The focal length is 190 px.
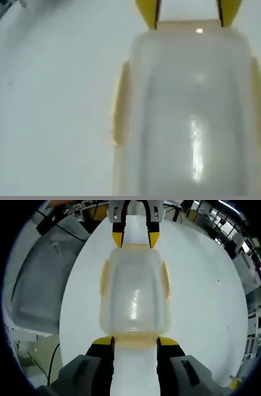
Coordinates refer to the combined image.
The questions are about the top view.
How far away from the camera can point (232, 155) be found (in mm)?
142

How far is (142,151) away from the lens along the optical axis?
0.18 metres

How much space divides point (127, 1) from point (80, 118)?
25.5 cm

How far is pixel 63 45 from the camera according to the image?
35.9 centimetres

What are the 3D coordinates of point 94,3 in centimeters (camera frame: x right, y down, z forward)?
(-9.9, -22.4, 40.9)

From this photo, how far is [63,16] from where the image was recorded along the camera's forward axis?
433 mm

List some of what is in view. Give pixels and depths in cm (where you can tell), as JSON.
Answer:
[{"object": "white table", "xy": [30, 144], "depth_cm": 27.4}, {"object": "clear plastic container", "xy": [191, 126]}]

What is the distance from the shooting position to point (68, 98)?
282mm

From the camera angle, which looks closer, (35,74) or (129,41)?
(129,41)

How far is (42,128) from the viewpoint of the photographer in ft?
0.91

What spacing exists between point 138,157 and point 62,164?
0.12 m

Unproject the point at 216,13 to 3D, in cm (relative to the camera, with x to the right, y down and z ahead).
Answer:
(12.7, -14.8, 27.4)

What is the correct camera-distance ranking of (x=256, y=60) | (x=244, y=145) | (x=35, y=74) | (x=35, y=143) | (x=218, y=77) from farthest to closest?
(x=35, y=74) → (x=35, y=143) → (x=256, y=60) → (x=218, y=77) → (x=244, y=145)

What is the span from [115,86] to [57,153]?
0.393 feet

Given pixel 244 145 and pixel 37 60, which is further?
pixel 37 60

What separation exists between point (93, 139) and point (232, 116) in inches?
6.38

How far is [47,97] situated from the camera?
11.94 inches

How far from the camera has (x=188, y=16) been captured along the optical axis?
28.7cm
